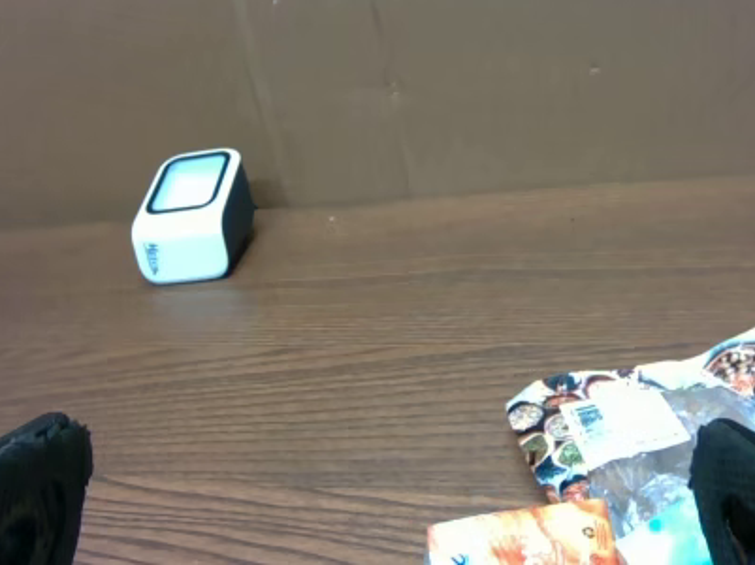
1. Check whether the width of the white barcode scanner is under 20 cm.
Yep.
